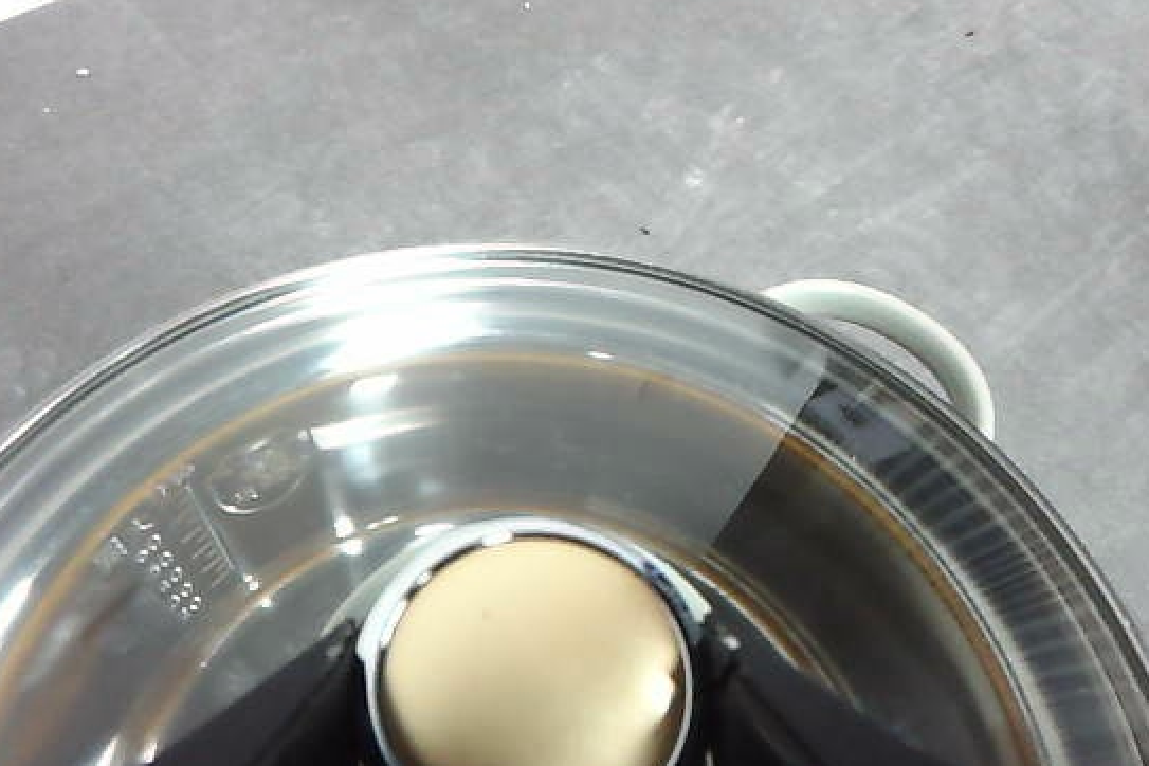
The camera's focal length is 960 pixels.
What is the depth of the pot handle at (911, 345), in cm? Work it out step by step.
Real span ≈ 5.3 cm
Opposite edges: (807, 279), (991, 396)
Apparent span = √((991 − 807)² + (396 − 279)²) = 218 px
Distance = focal length × real span / apparent span = 960 × 5.3 / 218 = 23.3 cm
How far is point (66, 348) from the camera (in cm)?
37.4
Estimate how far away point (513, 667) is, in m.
0.114
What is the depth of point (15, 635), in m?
0.189
